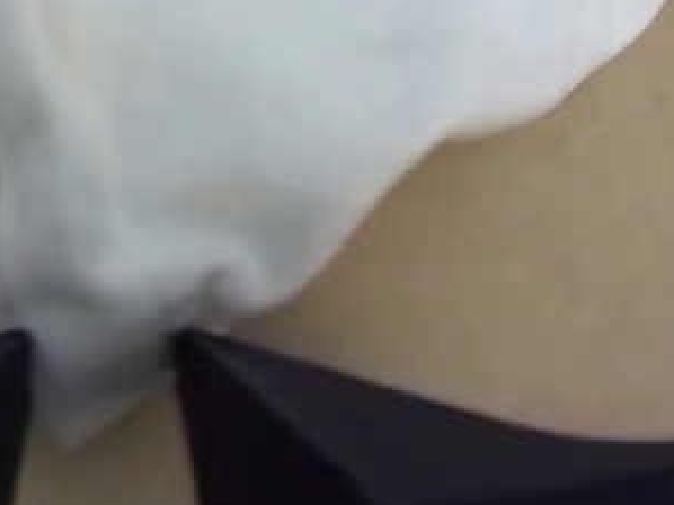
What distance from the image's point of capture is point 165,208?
4.56 inches

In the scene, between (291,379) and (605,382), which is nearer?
(291,379)

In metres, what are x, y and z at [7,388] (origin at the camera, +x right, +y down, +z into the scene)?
(-0.041, 0.018, 0.091)

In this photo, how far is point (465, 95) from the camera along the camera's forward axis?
139 millimetres

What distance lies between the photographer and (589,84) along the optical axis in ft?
0.543

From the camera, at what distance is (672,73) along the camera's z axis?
18.0 cm

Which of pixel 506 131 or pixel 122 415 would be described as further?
pixel 506 131

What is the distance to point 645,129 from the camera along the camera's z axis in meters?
0.177

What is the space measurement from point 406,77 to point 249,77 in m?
0.030

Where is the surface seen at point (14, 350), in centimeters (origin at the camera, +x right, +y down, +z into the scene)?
(-4.1, 1.4, 9.5)

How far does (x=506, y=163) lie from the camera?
15.6cm

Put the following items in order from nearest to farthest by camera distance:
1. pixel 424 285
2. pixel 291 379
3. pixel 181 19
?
pixel 291 379 < pixel 181 19 < pixel 424 285

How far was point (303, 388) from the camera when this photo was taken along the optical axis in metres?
0.083

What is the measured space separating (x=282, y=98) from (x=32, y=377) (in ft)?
0.191

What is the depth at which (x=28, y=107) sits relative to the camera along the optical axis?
0.104 meters

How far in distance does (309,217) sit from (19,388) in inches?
2.14

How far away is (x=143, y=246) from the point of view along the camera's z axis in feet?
0.373

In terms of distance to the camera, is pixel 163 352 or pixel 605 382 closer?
pixel 163 352

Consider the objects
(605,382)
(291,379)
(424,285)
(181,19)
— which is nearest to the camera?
(291,379)

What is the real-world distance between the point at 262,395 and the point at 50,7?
6.6 cm

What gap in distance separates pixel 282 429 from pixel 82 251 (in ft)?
0.171

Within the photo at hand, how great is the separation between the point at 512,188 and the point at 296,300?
0.052 m

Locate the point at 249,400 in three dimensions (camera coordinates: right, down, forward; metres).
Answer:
(-0.009, 0.015, 0.080)
